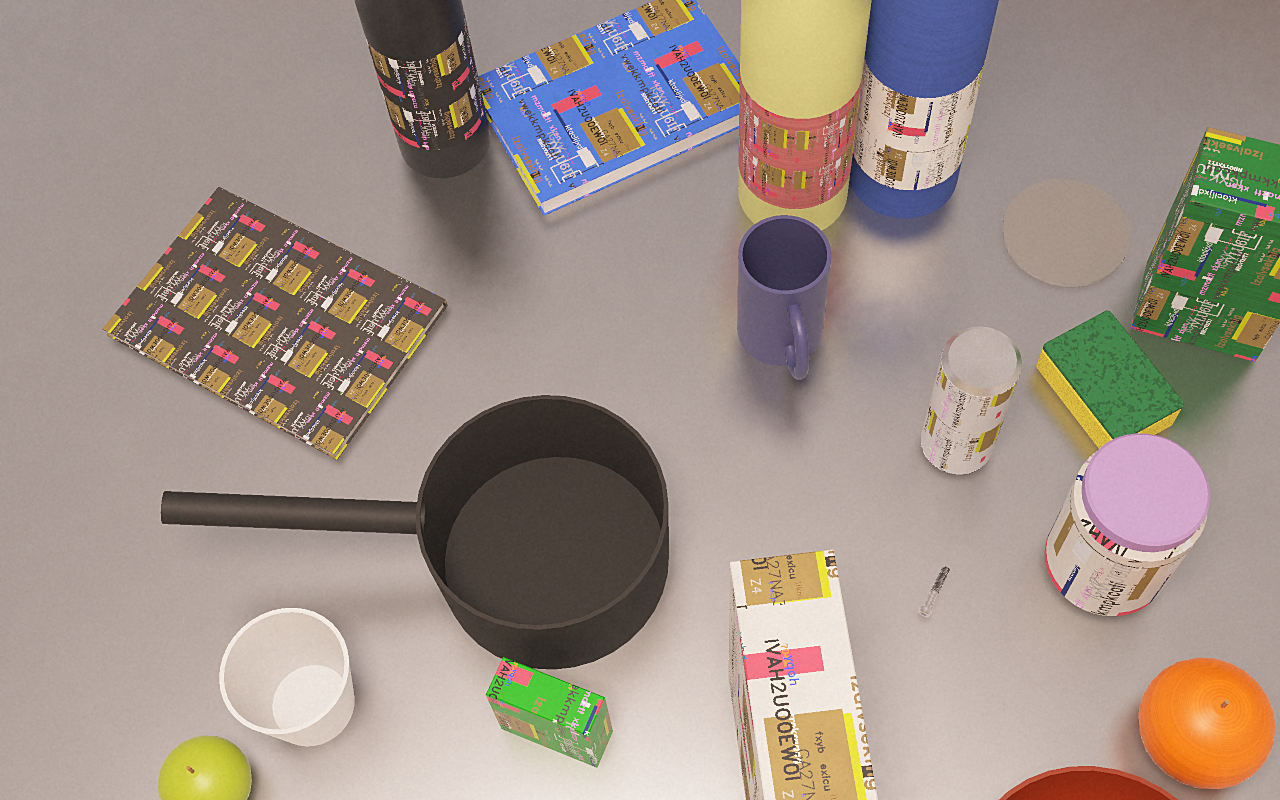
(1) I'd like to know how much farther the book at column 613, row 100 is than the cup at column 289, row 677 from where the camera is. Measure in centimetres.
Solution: 19.3
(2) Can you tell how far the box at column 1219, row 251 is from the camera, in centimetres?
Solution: 110.0
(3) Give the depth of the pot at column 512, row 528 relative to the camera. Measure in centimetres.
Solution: 116.5
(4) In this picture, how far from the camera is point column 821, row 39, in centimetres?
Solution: 106.0
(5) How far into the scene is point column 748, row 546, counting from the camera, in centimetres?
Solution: 115.4
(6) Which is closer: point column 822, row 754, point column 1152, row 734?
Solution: point column 822, row 754
